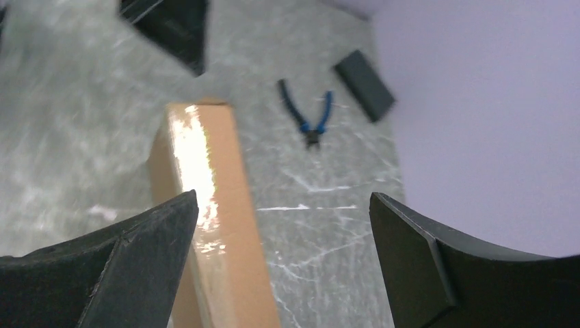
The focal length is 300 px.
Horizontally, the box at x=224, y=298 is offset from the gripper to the left.
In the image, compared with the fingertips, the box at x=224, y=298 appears lower.
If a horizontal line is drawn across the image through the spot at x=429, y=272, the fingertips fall above it.
